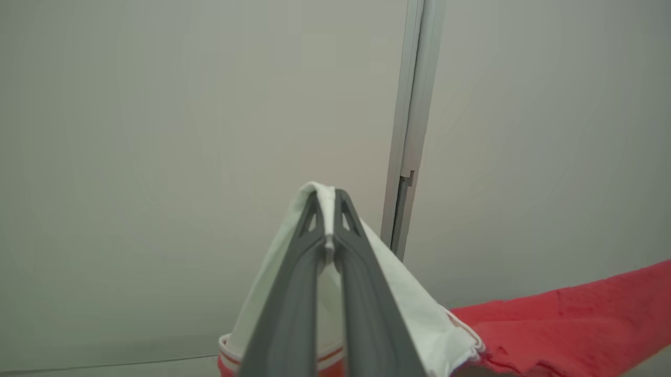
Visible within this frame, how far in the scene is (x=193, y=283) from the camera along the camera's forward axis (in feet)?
1.66

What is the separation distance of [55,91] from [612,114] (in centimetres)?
109.5

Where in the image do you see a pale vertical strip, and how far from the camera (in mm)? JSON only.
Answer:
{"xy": [411, 120], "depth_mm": 490}

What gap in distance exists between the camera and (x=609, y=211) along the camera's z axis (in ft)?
2.15

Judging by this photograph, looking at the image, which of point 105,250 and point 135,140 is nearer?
point 135,140

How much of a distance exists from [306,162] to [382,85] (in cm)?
19.4

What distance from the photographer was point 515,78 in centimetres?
49.5

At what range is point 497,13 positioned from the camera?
0.45 meters

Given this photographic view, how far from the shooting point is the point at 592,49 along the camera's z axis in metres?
0.51

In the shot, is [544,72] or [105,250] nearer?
[105,250]

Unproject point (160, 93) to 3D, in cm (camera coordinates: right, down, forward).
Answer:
(-27.5, -14.2, 39.8)

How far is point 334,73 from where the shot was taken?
1.431ft

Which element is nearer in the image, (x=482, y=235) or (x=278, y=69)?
(x=278, y=69)

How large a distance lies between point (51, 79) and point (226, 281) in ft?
1.46

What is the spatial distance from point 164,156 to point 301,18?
322 millimetres

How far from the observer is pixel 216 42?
39.1cm

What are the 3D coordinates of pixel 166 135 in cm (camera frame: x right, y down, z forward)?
(-27.7, -7.9, 41.8)

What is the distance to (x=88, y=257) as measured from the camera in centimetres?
45.3
